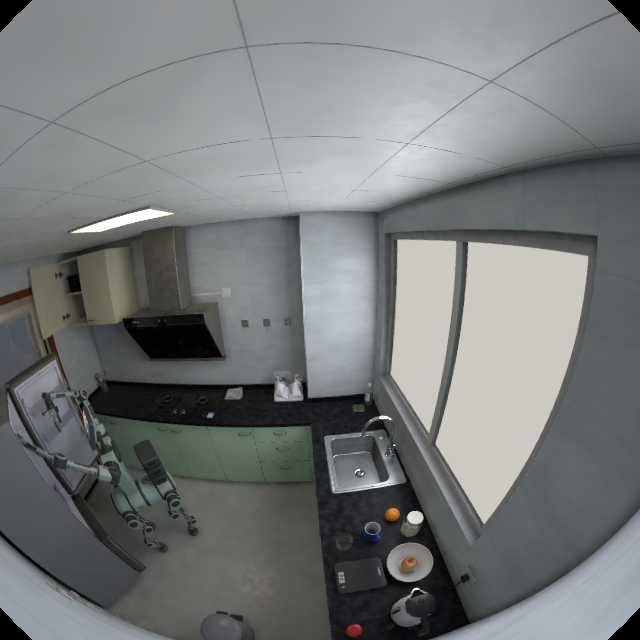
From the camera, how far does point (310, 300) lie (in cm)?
196.6

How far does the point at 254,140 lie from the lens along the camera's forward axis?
446mm

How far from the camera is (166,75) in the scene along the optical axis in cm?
17.1

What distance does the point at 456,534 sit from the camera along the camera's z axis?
2.436ft

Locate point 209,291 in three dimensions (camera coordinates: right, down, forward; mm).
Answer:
(-980, -253, 2148)

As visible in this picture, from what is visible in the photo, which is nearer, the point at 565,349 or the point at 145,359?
the point at 565,349

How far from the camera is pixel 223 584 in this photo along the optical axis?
110.3 cm

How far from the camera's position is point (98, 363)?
2.22 m

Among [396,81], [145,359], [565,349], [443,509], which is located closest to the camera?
[396,81]

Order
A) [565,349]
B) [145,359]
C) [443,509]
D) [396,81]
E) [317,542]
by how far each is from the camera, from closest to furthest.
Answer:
1. [396,81]
2. [565,349]
3. [443,509]
4. [317,542]
5. [145,359]

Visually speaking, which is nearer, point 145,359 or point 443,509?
point 443,509

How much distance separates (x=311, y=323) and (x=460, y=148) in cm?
168.0

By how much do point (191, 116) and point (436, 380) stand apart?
1411 mm

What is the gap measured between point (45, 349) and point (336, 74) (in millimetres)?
2915

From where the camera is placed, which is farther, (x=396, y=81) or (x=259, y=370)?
(x=259, y=370)

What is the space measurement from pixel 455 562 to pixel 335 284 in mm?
1917

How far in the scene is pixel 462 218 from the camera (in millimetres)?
809

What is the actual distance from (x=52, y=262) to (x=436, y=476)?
346.9 cm

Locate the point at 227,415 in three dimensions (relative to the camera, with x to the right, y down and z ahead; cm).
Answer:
(-79.1, 81.7, 202.0)

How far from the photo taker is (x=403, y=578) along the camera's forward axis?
703 millimetres

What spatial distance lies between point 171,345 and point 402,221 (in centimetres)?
208.2

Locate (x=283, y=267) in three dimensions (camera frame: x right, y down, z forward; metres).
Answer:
(-0.308, -0.443, 2.145)

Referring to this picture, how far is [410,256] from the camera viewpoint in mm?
1504
